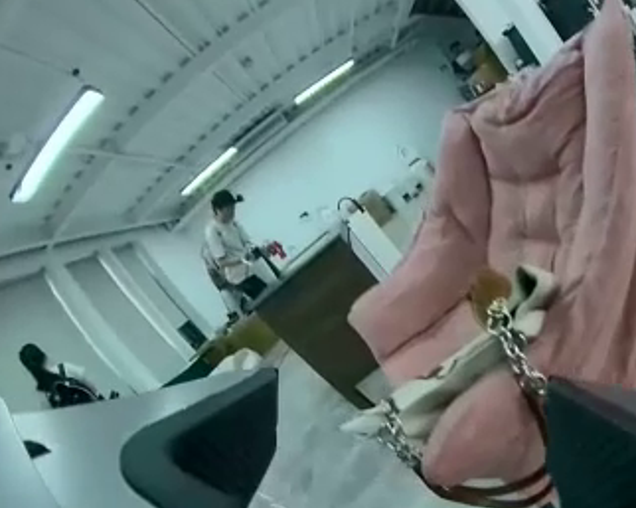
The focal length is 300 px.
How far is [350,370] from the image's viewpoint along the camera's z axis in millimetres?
1243

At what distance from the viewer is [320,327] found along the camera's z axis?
3.976 feet

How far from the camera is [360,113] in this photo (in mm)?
4383

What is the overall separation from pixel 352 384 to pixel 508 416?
108.3cm

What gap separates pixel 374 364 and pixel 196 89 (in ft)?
11.448

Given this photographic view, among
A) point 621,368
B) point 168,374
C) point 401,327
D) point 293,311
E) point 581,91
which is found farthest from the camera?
point 168,374

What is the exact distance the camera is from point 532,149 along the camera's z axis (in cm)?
48.7

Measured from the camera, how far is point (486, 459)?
251mm

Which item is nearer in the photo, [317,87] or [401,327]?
[401,327]

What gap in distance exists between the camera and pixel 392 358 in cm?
73.0

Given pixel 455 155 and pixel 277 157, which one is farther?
pixel 277 157

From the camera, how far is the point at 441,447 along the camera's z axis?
27.1 cm

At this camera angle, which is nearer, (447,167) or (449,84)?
(447,167)

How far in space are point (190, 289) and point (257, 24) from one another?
4051mm

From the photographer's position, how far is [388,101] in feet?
14.163

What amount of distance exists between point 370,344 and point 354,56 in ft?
15.668

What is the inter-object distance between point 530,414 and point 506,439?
0.038 m

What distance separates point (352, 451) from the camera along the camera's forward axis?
1203 mm

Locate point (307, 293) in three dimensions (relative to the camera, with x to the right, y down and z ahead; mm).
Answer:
(-44, 154, 1189)

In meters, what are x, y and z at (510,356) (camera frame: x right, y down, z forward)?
(0.202, 0.117, 0.270)

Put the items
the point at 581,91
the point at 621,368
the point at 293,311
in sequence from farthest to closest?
1. the point at 293,311
2. the point at 581,91
3. the point at 621,368

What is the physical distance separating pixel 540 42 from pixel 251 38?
2.907 metres

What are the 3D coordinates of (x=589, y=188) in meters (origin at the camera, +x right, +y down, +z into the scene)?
(0.342, -0.083, 0.272)
